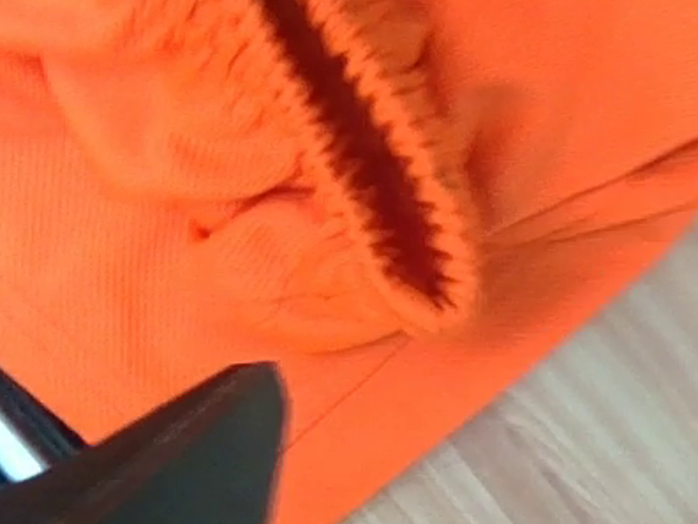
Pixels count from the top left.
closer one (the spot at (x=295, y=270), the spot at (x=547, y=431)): the spot at (x=295, y=270)
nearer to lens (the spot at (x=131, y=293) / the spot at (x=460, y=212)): the spot at (x=460, y=212)
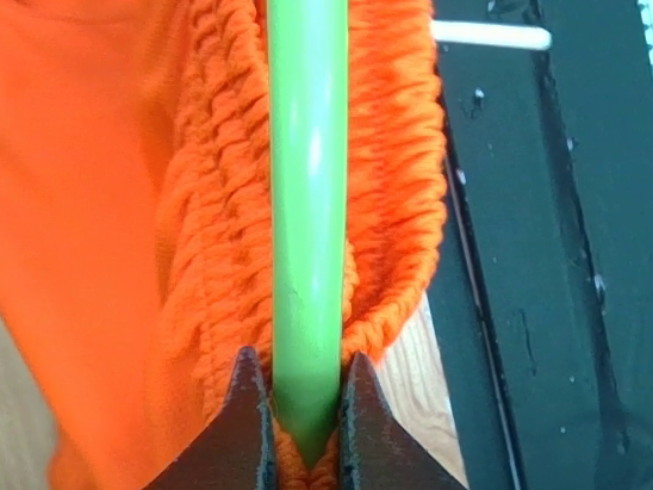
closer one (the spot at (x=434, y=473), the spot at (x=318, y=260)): the spot at (x=434, y=473)
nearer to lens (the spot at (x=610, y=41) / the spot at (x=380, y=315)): the spot at (x=380, y=315)
